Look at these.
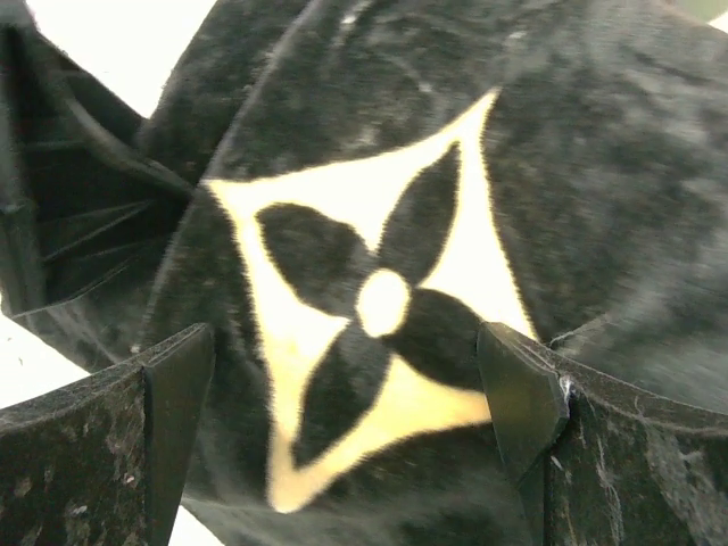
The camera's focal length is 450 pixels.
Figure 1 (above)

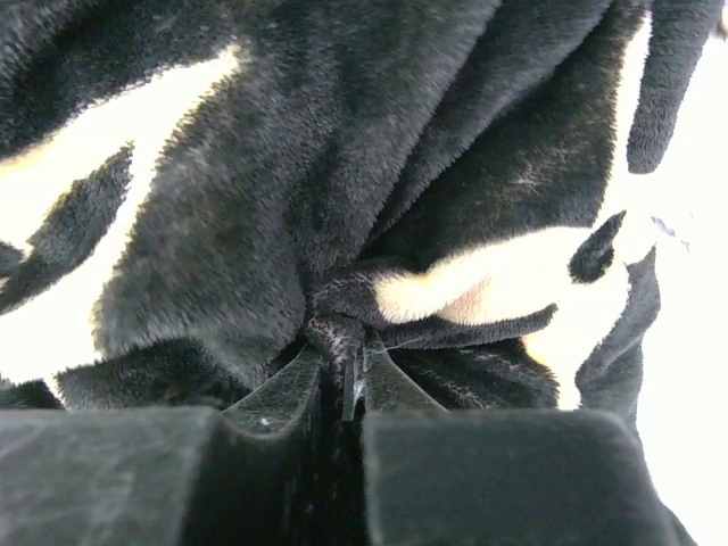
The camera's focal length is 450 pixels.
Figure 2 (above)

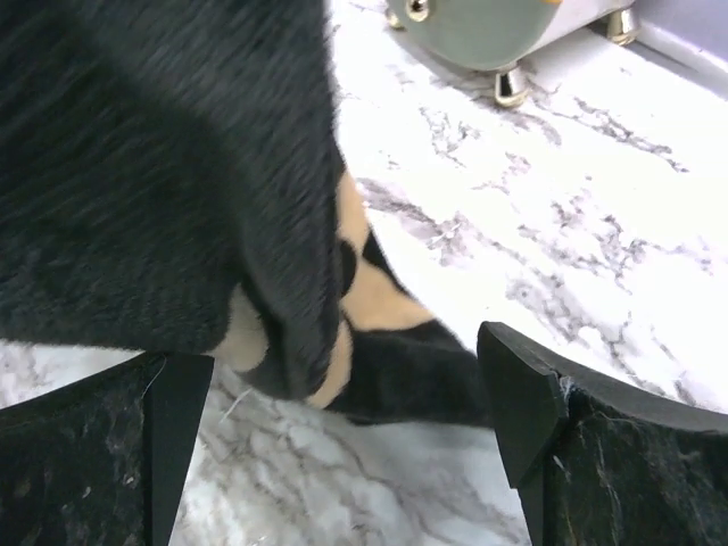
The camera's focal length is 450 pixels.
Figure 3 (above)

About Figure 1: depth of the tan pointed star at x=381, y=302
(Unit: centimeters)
About 16.2cm.
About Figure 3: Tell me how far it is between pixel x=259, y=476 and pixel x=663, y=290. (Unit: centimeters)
Just about 25.4cm.
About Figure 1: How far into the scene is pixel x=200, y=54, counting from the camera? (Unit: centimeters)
Its depth is about 19.6cm.
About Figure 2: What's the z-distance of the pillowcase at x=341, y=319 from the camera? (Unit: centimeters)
About 11.8cm.
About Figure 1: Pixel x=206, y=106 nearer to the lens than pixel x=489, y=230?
No
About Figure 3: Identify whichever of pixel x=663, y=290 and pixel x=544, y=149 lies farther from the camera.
I think pixel x=544, y=149.
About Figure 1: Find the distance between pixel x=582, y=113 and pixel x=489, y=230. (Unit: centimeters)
Roughly 5.4cm in a straight line.
